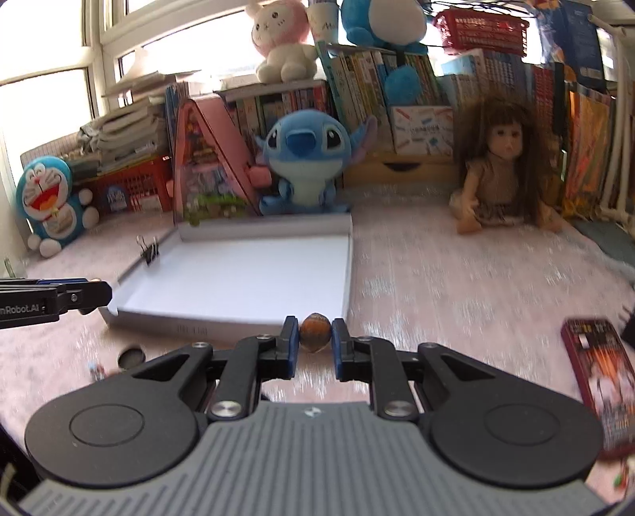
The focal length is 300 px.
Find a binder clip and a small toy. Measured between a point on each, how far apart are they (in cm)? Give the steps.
Binder clip: at (149, 251), depth: about 39.9 cm
Small toy: at (307, 147), depth: about 44.2 cm
Offset in the image plane: about 28.9 cm
Depth offset = 44.2 - 39.9 = 4.3 cm
Total distance = sqrt(offset in the image plane^2 + depth offset^2) = sqrt(28.9^2 + 4.3^2) = 29.2 cm
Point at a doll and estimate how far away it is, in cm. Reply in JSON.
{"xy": [501, 154], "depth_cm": 39.4}
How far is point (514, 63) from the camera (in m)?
0.41
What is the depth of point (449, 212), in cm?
49.0
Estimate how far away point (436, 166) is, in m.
0.52
